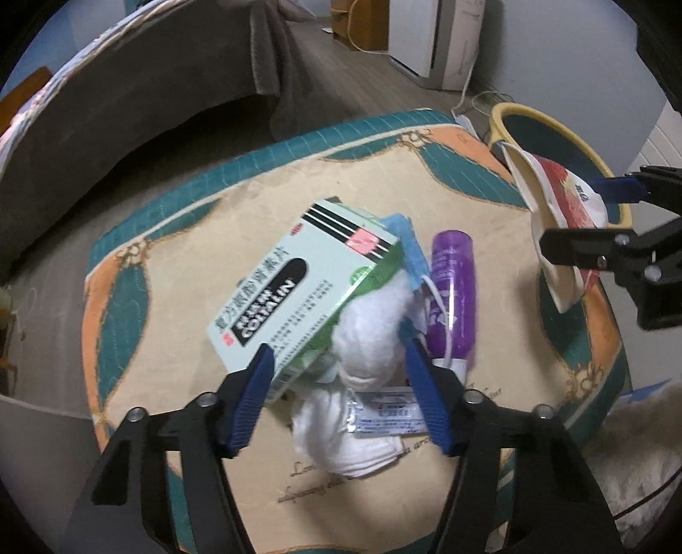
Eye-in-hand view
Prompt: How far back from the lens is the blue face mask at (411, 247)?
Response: Maybe 17.6cm.

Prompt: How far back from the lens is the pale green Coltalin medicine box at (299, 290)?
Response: Maybe 14.9cm.

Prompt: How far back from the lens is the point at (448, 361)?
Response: Maybe 14.0cm.

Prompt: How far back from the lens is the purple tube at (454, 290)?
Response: Maybe 15.8cm.

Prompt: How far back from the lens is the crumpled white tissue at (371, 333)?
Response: Maybe 11.5cm.

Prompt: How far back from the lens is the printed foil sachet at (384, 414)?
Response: Maybe 14.0cm.

